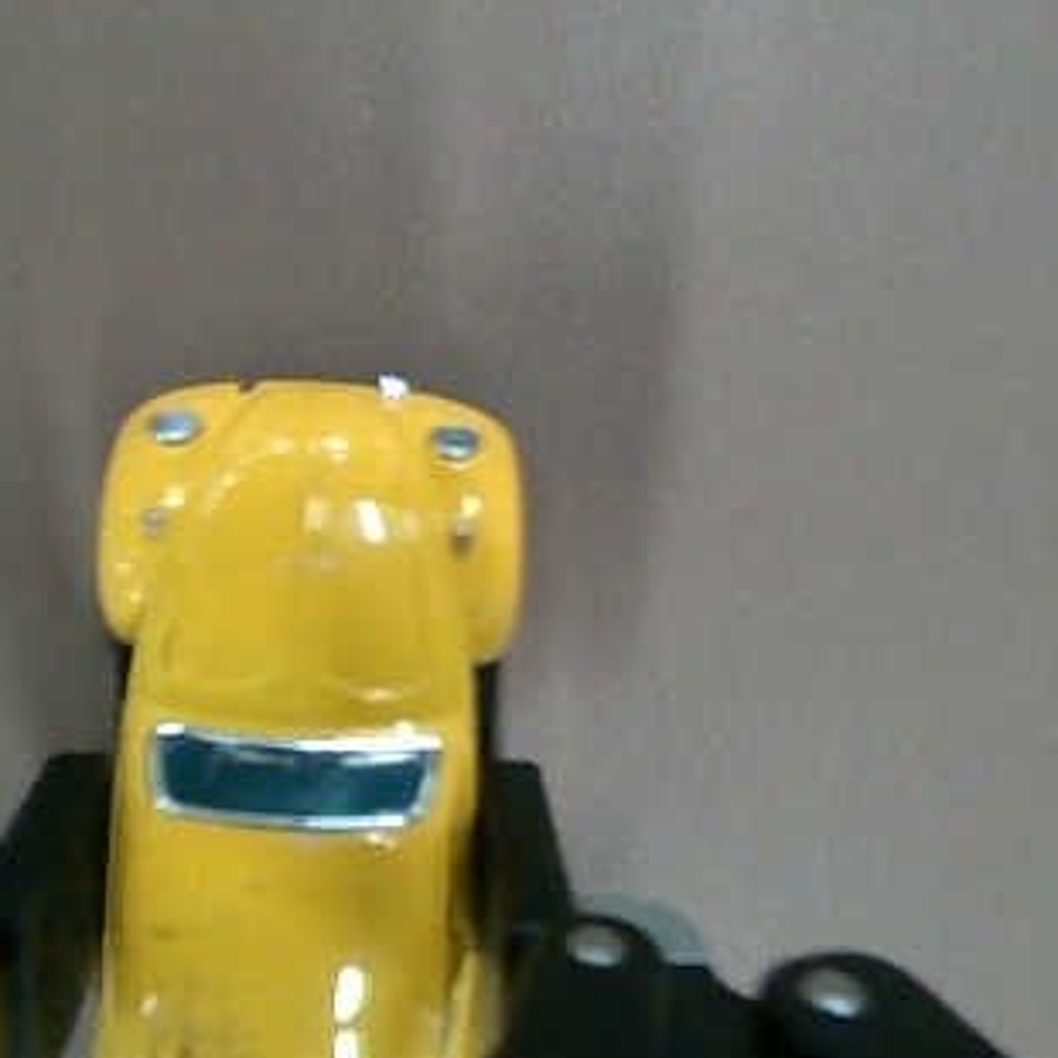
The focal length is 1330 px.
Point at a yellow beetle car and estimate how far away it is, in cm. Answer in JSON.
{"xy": [312, 540], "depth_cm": 13.9}
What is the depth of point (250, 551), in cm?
13.9
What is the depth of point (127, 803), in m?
0.14
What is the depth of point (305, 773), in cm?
13.4
